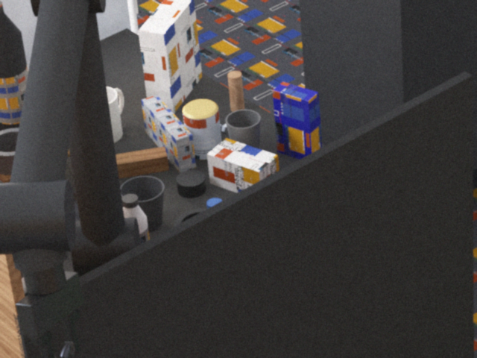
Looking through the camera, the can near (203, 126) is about 3.74 m away.
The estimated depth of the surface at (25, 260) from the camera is 2.66 m.
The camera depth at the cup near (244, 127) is 3.77 m.
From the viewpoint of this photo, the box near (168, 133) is 3.75 m away.
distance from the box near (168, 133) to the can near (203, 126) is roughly 0.07 m
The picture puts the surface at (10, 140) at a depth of 3.73 m.
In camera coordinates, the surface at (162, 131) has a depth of 3.78 m.
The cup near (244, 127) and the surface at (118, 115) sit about 0.28 m from each other.
